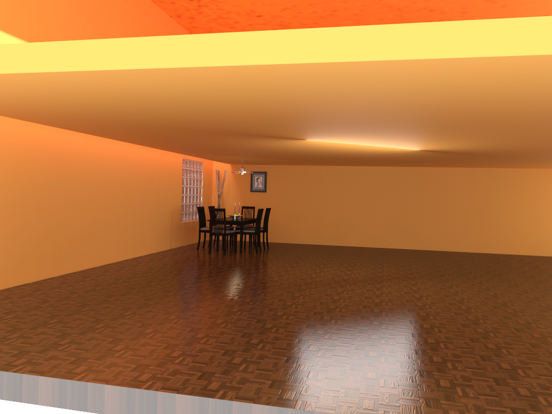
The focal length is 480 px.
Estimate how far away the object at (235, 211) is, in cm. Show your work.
Edge pixels: (235, 202), (235, 219)
Actual size ≈ 30.2 cm
Size in pixels = 219 − 202 = 17 px
Distance from the camera = focal length × actual size ÷ size in pixels = 480 × 30.2 ÷ 17 = 852.7 cm
